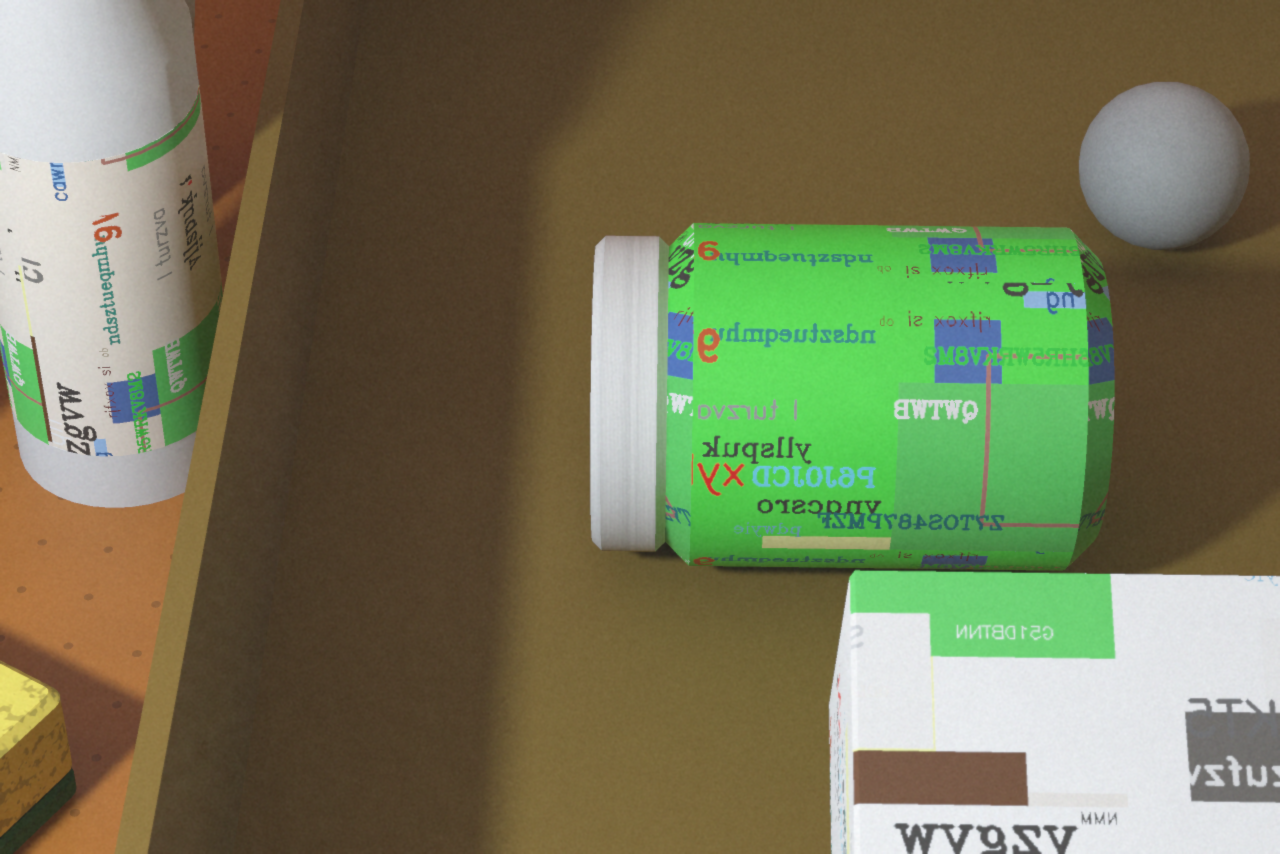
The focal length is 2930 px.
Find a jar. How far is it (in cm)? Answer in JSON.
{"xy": [851, 396], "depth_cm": 57.0}
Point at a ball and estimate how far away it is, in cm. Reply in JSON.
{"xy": [1164, 165], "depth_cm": 67.4}
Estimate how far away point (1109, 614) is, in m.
0.447
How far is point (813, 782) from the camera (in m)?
0.573
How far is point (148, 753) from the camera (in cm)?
48.1
